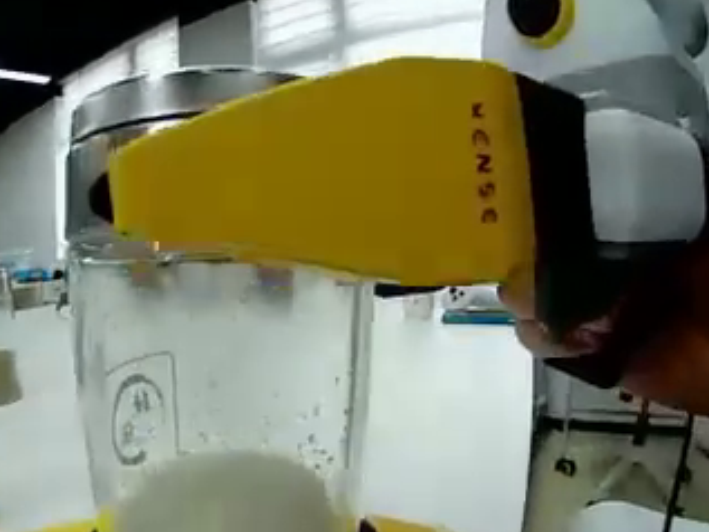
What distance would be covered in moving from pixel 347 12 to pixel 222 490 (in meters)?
2.813

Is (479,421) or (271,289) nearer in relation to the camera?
(271,289)

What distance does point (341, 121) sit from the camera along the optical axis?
0.146 feet

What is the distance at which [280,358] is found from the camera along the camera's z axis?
67 mm

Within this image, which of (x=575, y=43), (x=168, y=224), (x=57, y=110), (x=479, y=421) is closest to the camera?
(x=168, y=224)

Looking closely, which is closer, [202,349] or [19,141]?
[202,349]

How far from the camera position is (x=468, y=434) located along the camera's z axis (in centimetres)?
29.0

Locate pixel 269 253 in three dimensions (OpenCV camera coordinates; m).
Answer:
(-0.008, -0.001, 0.044)

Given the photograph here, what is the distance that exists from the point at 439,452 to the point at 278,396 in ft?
0.740

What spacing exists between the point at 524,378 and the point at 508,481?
207 millimetres

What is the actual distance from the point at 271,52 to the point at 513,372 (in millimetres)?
2714

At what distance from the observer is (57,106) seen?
11.852 ft

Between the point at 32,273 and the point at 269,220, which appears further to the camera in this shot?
the point at 32,273

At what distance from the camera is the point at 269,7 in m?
2.650

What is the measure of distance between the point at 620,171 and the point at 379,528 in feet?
0.284

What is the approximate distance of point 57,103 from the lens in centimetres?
362.6

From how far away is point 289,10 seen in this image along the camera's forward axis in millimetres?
2596

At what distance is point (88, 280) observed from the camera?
0.064 metres

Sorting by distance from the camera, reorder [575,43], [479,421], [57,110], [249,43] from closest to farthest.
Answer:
1. [575,43]
2. [479,421]
3. [249,43]
4. [57,110]

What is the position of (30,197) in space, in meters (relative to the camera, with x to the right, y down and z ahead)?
(-3.138, -0.772, 3.828)

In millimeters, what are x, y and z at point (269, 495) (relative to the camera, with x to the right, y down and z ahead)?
(-12, 36, 68)

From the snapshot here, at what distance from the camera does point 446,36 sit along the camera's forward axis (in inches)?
88.55

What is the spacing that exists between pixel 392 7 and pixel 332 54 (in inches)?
17.83
